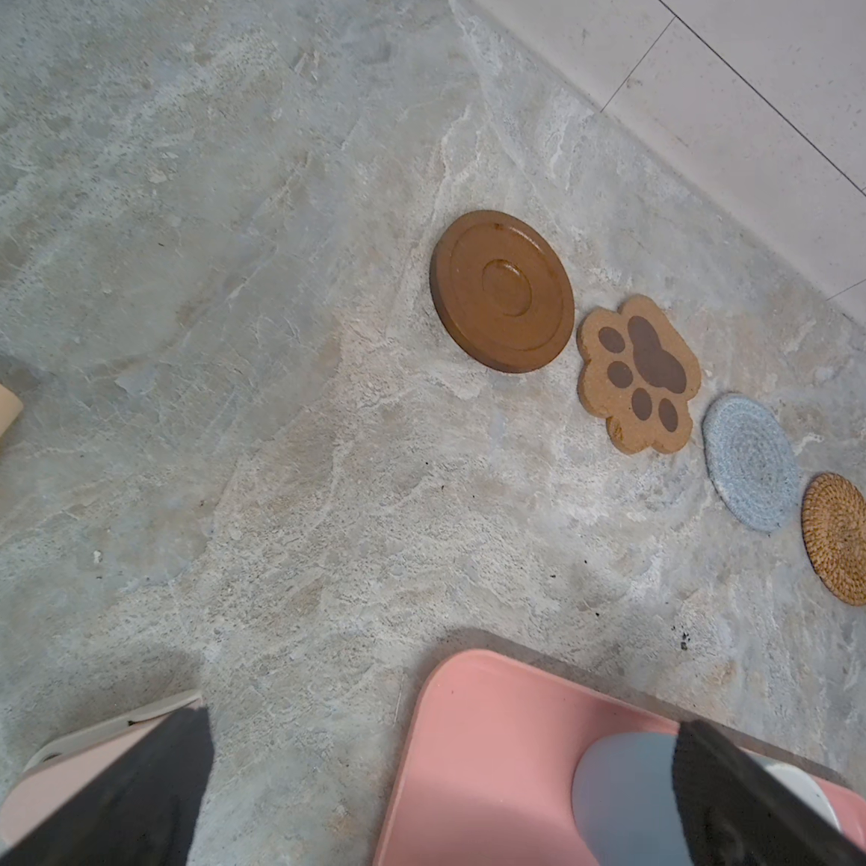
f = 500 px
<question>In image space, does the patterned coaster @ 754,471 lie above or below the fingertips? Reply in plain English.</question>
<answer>In the photo, the patterned coaster @ 754,471 is above the fingertips.</answer>
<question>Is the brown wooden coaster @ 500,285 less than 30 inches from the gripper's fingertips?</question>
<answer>yes</answer>
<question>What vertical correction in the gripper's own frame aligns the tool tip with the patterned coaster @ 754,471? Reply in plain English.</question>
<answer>The TCP, moving up or down in the end effector's frame to center on the patterned coaster @ 754,471, needs to go 4.8 inches down.</answer>
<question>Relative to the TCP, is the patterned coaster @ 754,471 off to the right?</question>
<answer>yes</answer>
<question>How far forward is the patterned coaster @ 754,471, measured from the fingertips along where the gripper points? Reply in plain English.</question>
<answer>The forward distance from the fingertips along the gripper's axis to the patterned coaster @ 754,471 is 11.5 inches.</answer>
